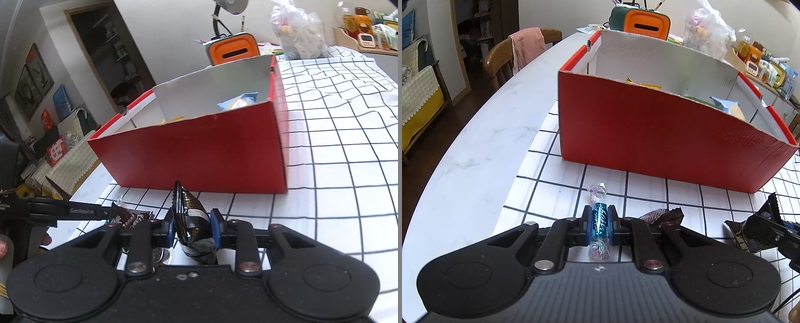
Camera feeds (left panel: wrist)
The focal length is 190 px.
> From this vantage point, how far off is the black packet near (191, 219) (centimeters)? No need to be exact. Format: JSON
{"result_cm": 12}
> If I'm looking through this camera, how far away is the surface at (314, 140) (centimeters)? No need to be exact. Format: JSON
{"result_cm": 23}
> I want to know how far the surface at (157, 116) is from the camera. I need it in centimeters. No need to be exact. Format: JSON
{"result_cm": 42}
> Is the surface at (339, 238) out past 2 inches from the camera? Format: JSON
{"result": true}
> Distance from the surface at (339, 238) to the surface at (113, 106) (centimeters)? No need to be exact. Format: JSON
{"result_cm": 238}
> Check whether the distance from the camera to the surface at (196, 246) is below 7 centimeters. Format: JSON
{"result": false}
